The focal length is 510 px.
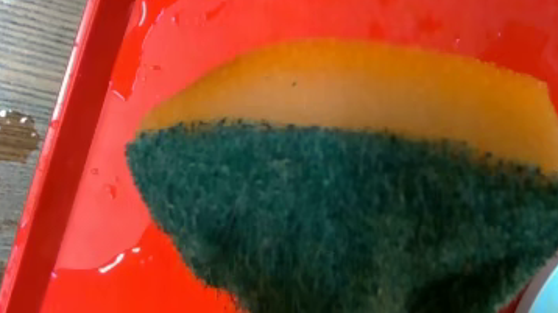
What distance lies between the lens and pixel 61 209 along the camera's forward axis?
21.1 cm

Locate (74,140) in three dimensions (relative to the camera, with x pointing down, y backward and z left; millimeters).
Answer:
(-6, -206, 79)

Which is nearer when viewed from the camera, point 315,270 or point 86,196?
point 315,270

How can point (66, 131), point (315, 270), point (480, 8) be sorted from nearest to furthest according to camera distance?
1. point (315, 270)
2. point (66, 131)
3. point (480, 8)

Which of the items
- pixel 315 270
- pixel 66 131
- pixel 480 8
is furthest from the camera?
pixel 480 8

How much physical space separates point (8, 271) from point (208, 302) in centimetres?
7.7

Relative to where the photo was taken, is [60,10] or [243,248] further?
[60,10]

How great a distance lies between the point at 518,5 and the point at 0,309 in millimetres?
260

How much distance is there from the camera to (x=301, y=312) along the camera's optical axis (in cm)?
6.5

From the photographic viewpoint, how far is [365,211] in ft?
0.210

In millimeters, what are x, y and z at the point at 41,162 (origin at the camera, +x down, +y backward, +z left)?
(2, -200, 88)

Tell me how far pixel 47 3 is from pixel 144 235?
10.0 cm

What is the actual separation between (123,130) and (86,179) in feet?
0.082

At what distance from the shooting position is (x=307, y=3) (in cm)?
22.3

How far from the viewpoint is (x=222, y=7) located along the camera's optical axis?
217 mm

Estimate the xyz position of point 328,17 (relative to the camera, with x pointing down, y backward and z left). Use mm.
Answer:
(-62, -225, -22)

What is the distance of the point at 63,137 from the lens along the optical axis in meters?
0.202

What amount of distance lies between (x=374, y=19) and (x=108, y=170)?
0.132 m

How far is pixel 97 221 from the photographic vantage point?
0.216m

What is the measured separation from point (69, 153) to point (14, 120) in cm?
2.6

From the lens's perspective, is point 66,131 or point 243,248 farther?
point 66,131

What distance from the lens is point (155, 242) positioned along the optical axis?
0.722 ft

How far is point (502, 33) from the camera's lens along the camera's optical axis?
0.781 feet
